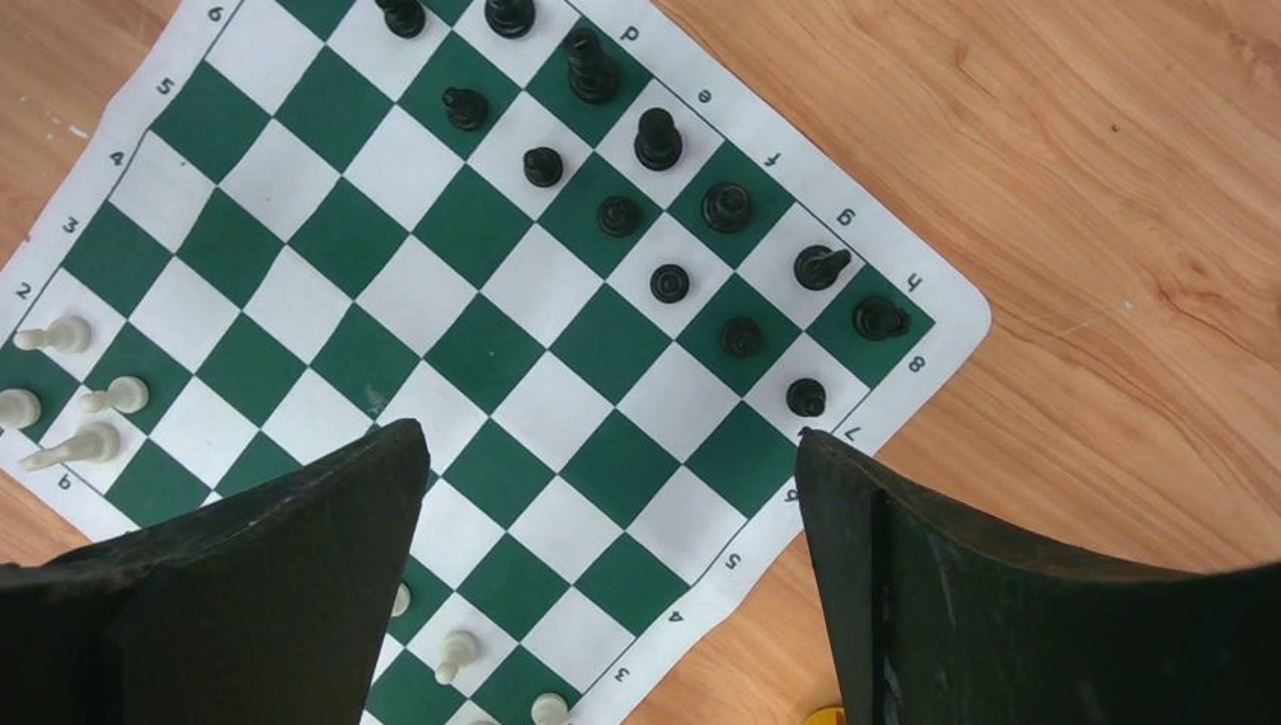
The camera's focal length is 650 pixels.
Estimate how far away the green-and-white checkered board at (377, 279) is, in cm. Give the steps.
Physical span ≈ 33.3 cm
Opposite edges: (138, 74), (743, 593)
Span in pixels = √((743 - 138)² + (593 - 74)²) = 797 px
Distance = focal length × physical span / span in pixels = 650 × 33.3 / 797 = 27.2 cm
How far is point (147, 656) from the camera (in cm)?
6.4
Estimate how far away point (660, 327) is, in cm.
26.6
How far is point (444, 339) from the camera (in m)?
0.27
